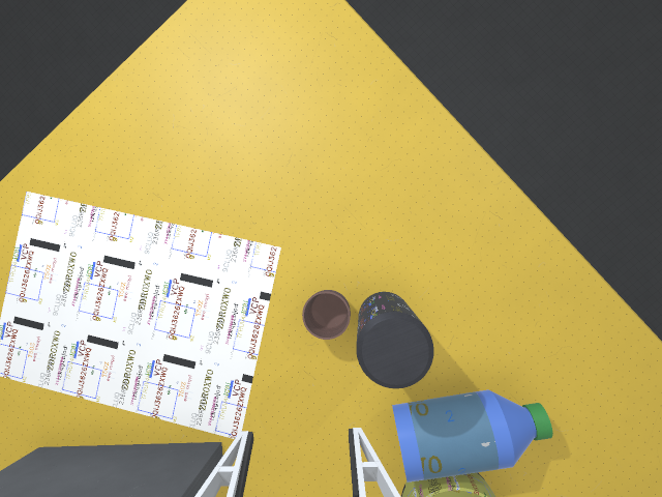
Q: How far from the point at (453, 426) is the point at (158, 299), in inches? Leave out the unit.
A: 12.6
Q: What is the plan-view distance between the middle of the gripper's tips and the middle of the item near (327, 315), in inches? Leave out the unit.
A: 0.5
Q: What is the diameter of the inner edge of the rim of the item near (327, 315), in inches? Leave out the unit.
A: 1.6
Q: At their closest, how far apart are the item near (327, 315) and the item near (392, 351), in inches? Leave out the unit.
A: 0.3
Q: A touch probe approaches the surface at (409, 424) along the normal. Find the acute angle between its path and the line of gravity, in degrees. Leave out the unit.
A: 51
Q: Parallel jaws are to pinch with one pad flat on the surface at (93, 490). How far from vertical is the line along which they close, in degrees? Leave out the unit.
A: 90
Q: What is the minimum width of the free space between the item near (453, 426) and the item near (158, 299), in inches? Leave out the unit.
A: 5.7
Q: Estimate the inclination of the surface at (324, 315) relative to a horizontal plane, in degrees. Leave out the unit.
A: 0
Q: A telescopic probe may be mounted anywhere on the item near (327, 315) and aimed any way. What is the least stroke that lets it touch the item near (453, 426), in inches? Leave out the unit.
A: 3.3
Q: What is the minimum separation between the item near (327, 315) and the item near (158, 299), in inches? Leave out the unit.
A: 1.7
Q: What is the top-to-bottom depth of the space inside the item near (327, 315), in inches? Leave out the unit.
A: 1.3
